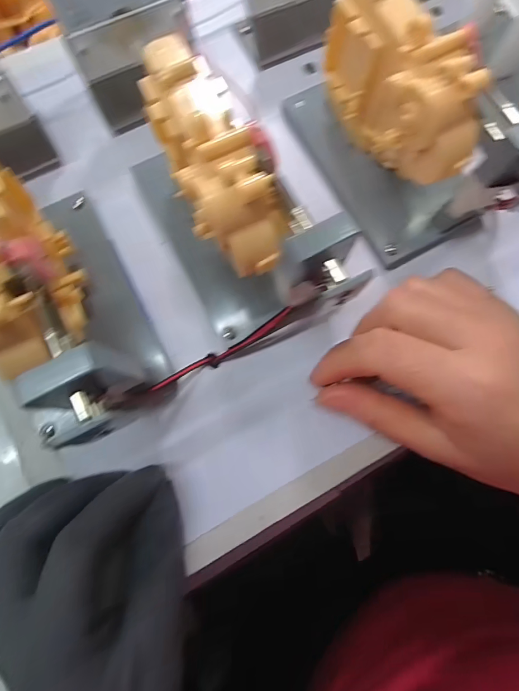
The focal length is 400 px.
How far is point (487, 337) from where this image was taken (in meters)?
0.168

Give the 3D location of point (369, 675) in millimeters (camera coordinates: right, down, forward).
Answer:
(79, 234, 297)

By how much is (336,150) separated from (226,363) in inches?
5.49

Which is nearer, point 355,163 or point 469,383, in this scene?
point 469,383

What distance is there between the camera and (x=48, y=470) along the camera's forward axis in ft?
0.664

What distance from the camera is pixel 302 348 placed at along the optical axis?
0.217 meters

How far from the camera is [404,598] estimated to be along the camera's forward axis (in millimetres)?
360

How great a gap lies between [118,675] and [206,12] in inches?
14.14

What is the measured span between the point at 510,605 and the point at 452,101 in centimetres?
35.1

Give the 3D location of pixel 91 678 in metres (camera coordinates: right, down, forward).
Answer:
(-0.063, 0.125, 0.160)

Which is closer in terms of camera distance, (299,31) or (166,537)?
(166,537)

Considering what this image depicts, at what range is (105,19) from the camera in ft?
0.635

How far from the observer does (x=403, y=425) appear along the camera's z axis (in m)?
0.186

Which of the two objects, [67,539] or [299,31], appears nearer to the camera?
[67,539]

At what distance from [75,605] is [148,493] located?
0.151 feet

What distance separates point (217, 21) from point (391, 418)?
27.0cm

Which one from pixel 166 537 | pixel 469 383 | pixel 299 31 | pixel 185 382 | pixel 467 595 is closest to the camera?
pixel 469 383

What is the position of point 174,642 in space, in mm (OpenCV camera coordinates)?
(-37, 127, 180)

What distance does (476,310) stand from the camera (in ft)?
0.580

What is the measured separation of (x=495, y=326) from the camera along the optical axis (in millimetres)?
173

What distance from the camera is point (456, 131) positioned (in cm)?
16.3

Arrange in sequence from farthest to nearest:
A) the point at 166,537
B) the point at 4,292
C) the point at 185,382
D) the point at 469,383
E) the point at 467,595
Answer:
the point at 467,595, the point at 185,382, the point at 166,537, the point at 469,383, the point at 4,292

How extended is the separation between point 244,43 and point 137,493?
0.897 ft
